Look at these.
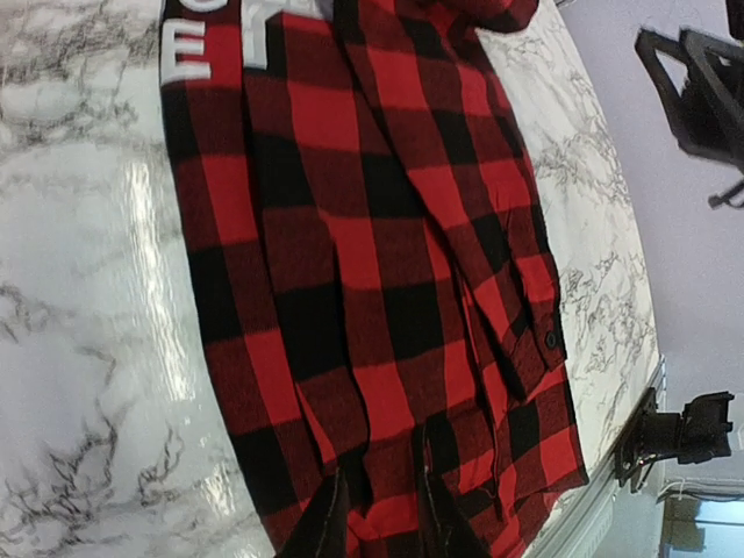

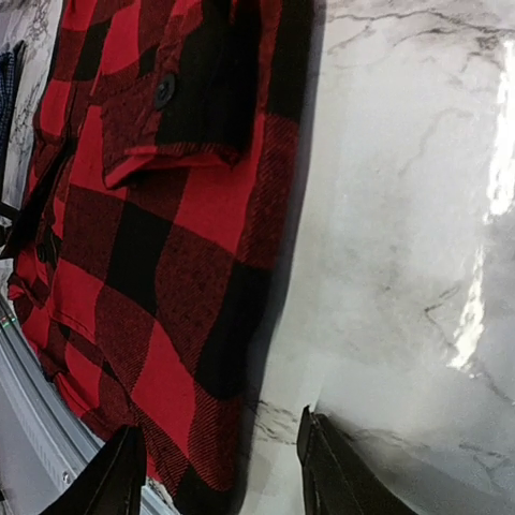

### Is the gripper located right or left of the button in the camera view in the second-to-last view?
left

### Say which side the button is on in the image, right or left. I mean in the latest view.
left

